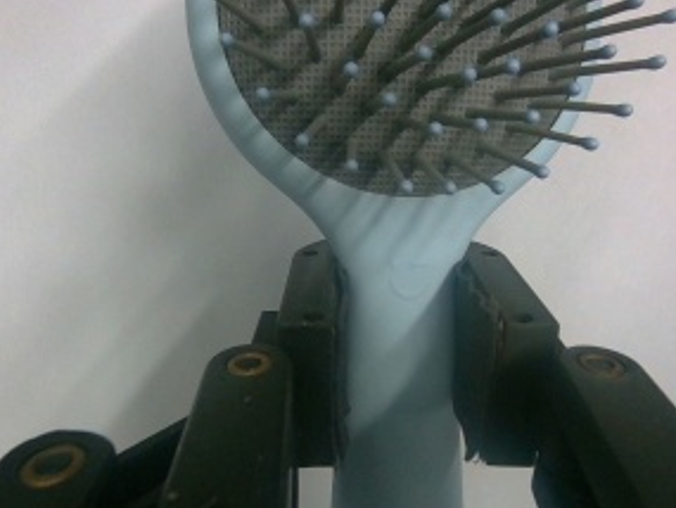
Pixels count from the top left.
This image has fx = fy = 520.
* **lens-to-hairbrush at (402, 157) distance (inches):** 3.2
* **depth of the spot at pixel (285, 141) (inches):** 3.2
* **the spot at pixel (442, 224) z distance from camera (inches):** 3.4
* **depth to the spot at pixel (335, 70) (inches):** 3.2
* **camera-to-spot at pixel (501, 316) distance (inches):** 2.9
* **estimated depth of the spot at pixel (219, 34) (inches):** 3.1
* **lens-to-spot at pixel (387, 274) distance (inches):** 3.4
